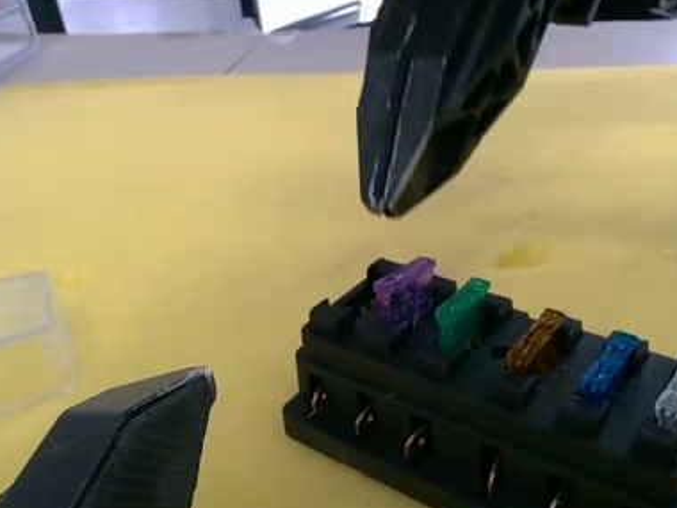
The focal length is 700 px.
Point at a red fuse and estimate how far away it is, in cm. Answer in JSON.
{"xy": [537, 352], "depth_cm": 15.4}
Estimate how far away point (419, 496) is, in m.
0.165
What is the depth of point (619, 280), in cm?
23.5
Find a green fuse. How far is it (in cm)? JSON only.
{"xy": [462, 316], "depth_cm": 16.2}
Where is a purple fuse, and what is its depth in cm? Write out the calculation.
Pixel: (403, 291)
Edges: (404, 266), (404, 327)
Apparent size = 327 - 266 = 61 px
Actual size: about 1.5 cm
Distance = focal length * actual size / apparent size = 700 * 1.5 / 61 = 17.2 cm
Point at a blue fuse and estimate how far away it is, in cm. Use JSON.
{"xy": [604, 378], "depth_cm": 14.4}
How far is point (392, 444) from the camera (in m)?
0.170
